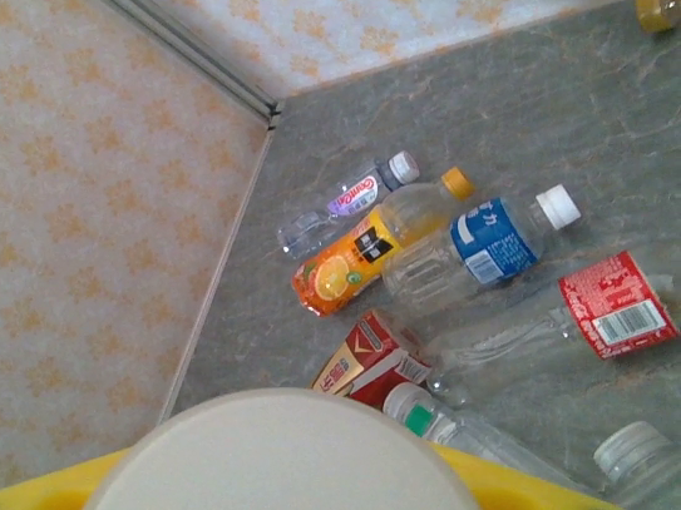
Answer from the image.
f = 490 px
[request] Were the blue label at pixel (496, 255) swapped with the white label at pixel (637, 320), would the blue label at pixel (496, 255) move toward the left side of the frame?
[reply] No.
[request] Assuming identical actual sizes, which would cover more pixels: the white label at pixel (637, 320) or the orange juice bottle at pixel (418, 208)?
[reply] The white label.
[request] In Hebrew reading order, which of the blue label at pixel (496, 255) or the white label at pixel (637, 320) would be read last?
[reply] The blue label.
